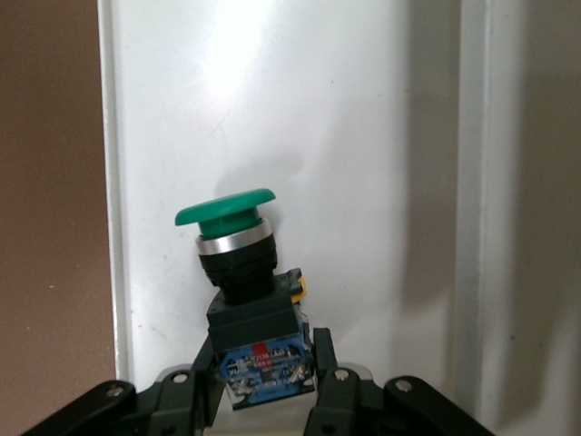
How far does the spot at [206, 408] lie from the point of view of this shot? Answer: approximately 12.3 cm
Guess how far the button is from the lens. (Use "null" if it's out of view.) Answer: approximately 12.8 cm
